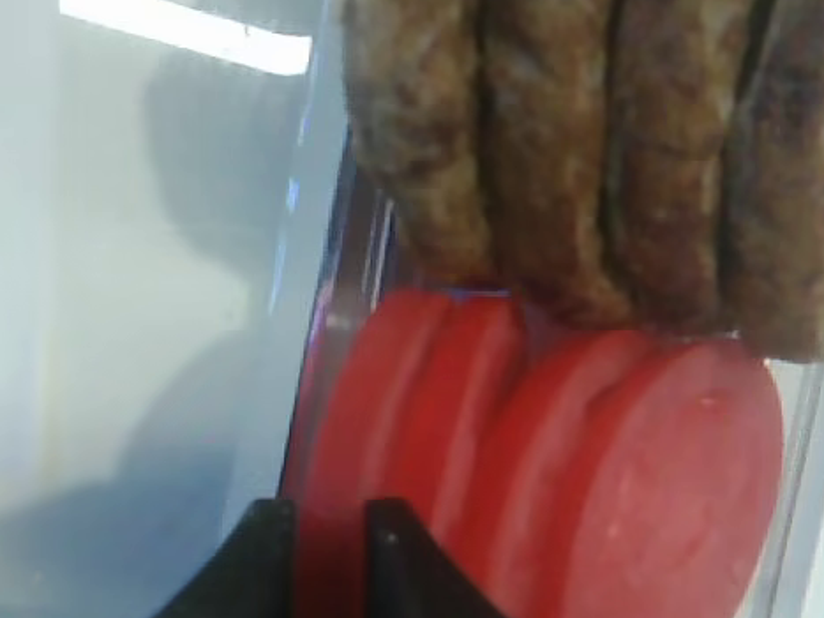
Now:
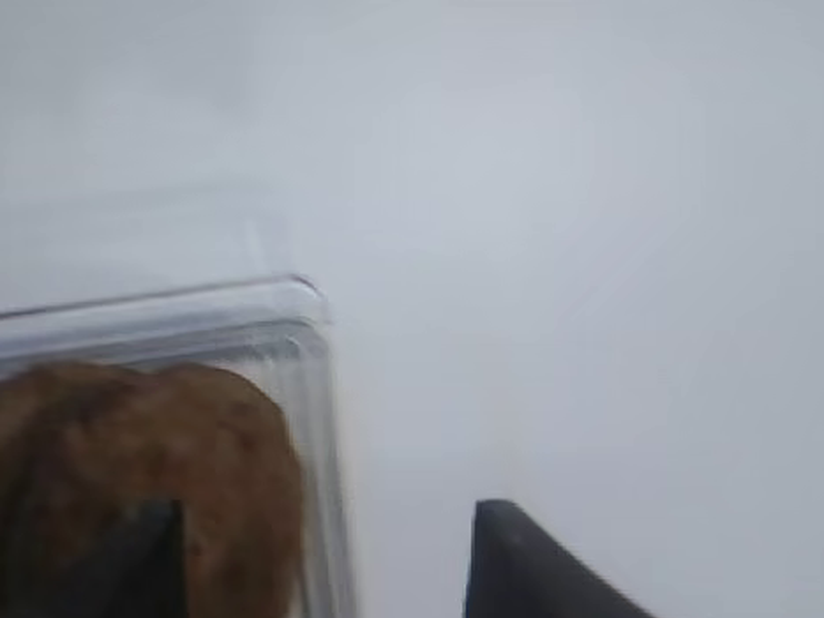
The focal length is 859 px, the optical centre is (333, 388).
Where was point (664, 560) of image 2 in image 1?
out of view
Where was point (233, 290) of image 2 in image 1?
out of view
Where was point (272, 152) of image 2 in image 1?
out of view
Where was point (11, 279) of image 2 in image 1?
out of view
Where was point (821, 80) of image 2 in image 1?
out of view
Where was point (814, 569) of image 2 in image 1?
out of view
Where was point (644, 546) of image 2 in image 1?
out of view
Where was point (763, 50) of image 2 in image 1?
out of view
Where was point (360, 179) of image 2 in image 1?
out of view
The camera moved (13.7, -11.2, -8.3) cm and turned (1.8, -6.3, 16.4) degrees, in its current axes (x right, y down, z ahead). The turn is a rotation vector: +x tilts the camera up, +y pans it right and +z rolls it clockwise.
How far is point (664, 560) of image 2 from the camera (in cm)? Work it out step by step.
Same point in image 1: out of view, so can't triangulate
Estimated depth ≈ 28.1 cm
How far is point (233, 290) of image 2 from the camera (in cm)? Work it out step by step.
Same point in image 1: out of view, so can't triangulate
Estimated depth ≈ 26.5 cm
